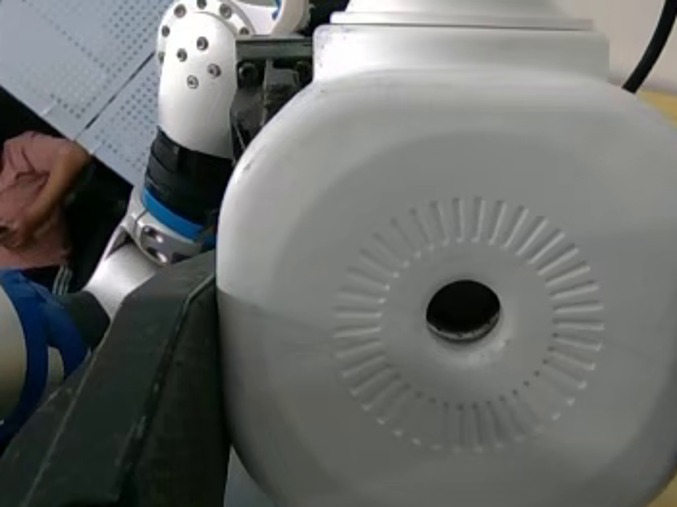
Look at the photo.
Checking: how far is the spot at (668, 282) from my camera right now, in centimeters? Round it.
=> 8 cm.
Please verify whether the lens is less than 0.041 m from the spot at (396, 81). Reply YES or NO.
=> NO.
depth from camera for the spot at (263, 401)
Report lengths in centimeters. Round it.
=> 9 cm.
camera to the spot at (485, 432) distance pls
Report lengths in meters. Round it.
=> 0.09 m.
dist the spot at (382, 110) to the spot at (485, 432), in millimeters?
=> 38 mm.
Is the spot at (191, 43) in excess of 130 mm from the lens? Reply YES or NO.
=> YES.
